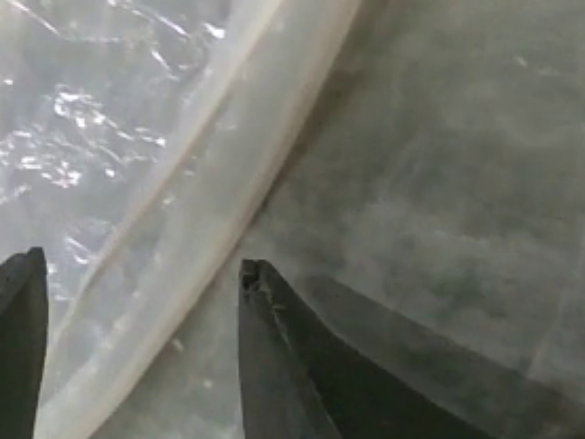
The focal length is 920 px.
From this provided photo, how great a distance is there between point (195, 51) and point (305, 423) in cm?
8.5

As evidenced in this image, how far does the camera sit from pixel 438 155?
0.416ft

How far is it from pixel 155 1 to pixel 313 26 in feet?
0.122

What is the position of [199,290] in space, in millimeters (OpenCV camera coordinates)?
(-18, 13, 176)

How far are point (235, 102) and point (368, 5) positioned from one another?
0.029 meters

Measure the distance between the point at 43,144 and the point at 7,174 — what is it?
0.015 meters

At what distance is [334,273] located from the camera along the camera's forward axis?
0.148 metres

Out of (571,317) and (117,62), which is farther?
(117,62)

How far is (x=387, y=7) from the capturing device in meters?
0.127

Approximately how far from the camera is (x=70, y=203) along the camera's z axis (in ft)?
0.606

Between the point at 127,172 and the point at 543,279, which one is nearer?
the point at 543,279

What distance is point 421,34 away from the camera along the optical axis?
0.124m

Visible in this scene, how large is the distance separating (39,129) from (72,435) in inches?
3.09

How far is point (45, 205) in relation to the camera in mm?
190

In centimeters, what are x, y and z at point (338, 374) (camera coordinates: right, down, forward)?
(0.4, 1.6, 9.6)

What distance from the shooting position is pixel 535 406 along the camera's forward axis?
12.5 centimetres

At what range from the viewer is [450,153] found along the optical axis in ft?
0.411

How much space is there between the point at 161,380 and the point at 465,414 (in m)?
0.084

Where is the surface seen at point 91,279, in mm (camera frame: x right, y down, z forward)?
(-42, 13, 190)

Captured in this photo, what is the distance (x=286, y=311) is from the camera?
0.116 metres

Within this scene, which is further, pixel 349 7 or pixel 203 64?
pixel 203 64
